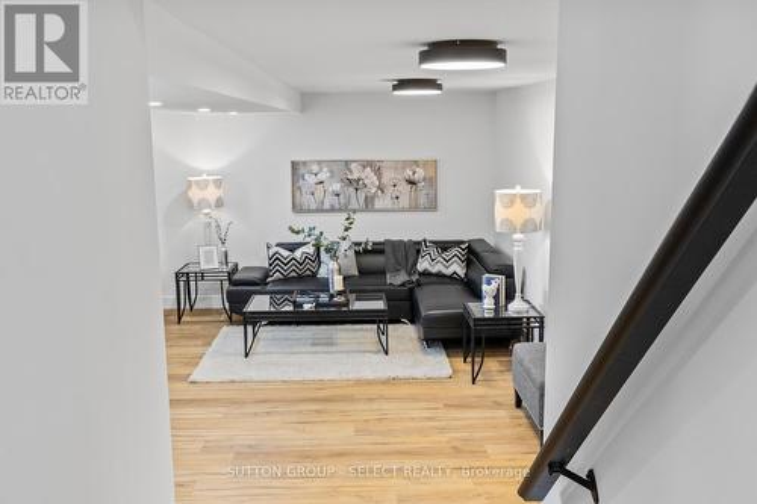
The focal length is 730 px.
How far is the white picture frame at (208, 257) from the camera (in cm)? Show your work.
Edges: (209, 245), (209, 269)
Physical size: about 26.1 cm
Apparent size = 269 - 245 = 24 px
Distance = focal length * physical size / apparent size = 730 * 26.1 / 24 = 793.9 cm
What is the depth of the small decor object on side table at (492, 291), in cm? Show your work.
Edges: (493, 273), (493, 309)
Physical size: about 29.2 cm
Apparent size = 309 - 273 = 36 px
Distance = focal length * physical size / apparent size = 730 * 29.2 / 36 = 592.1 cm
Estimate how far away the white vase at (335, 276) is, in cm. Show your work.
Edges: (333, 259), (336, 293)
Physical size: about 32.1 cm
Apparent size = sqrt((336 - 333)^2 + (293 - 259)^2) = 34 px
Distance = focal length * physical size / apparent size = 730 * 32.1 / 34 = 689.2 cm
